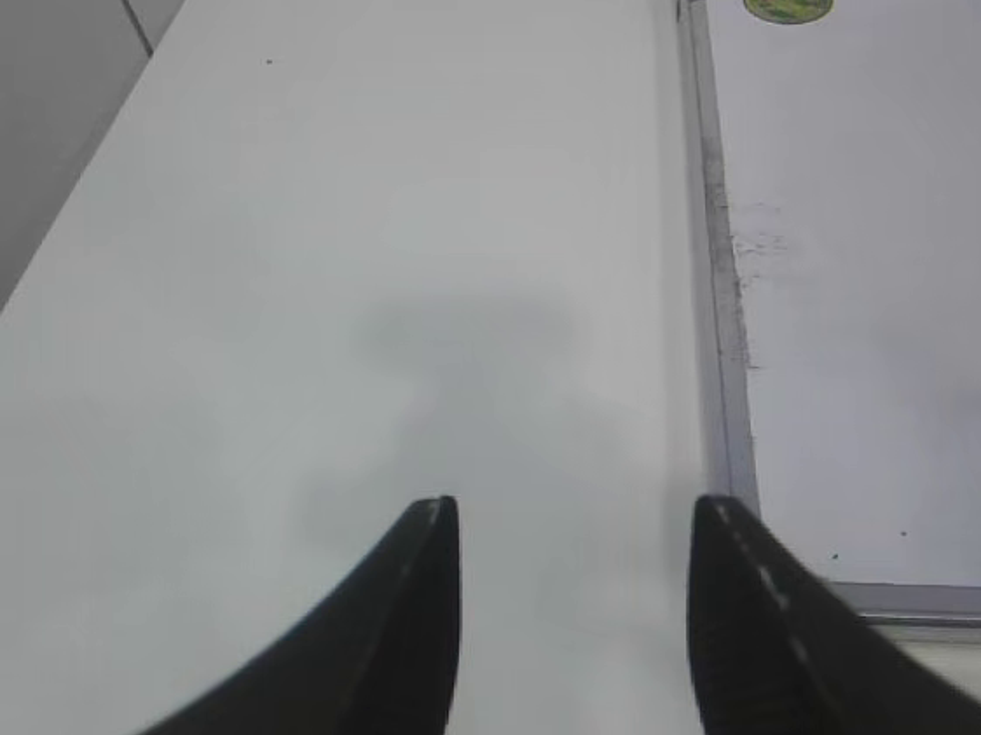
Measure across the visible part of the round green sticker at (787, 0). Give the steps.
True size ≈ 5.5 cm
Edges: (744, 0), (831, 0)
Size in the image = 831 − 744 = 87 px
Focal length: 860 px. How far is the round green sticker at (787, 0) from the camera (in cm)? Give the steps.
Distance from the camera = focal length × true size / size in the image = 860 × 5.5 / 87 = 54.4 cm
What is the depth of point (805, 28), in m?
0.538
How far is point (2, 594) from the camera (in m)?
0.336
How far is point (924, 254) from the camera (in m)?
0.416
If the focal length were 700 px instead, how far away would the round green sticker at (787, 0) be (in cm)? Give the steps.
Distance from the camera = focal length × true size / size in the image = 700 × 5.5 / 87 = 44.3 cm
